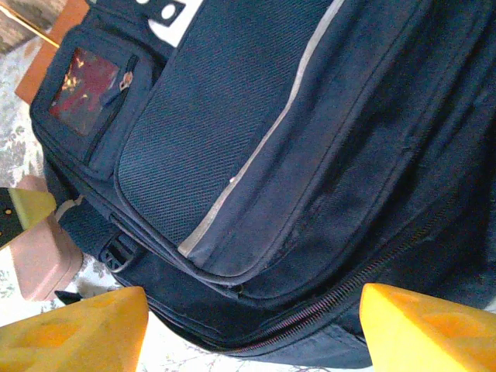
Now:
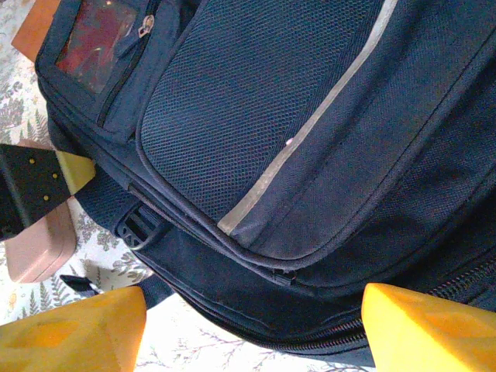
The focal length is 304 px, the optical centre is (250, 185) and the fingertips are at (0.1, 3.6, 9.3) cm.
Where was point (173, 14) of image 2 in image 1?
[147, 72]
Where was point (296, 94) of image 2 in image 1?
[237, 141]
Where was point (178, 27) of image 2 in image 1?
[150, 82]
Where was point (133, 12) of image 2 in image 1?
[116, 68]
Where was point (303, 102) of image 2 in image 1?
[242, 147]
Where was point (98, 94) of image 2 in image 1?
[84, 137]
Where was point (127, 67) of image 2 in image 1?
[109, 115]
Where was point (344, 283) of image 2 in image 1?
[279, 294]
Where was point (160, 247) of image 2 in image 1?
[137, 270]
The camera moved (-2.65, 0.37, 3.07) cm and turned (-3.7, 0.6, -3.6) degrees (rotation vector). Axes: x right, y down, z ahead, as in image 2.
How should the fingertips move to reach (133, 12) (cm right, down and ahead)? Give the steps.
In image 1: (116, 68)
Lens distortion: small
Corrected for the turn = (116, 68) rotated by (3.7, -0.6, 3.6) degrees = (117, 36)
Shift in y = 36 - 12 = 24 px
Pixels from centre = 36 - 185 = -149 px
Depth = (focal length × move down - pixels from centre × move ahead) / shift = (304 × 0.37 - (-149) × 3.07) / 24 = (112.48 - (-457.43)) / 24 = 569.91 / 24 = 23.7 cm
Right of the camera ≈ -9.2 cm
Down from the camera ≈ -13.7 cm
Offset = (right, down, depth) - fingertips = (-9.2, -13.7, 23.7) - (0.1, 3.6, 9.3) = (-9.3, -17.3, 14.4) cm
Between the fingers? no
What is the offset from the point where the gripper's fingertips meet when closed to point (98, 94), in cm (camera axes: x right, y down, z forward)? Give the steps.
In image 1: (84, 137)
Lens distortion: small, but there's too little parallax to triangulate reliably
Depth by eye ≈ 24.7 cm
Right of the camera ≈ -12.5 cm
Down from the camera ≈ -7.5 cm
Offset = (right, down, depth) - fingertips = (-12.5, -7.5, 24.7) - (0.1, 3.6, 9.3) = (-12.6, -11.1, 15.4) cm
Between the fingers? no
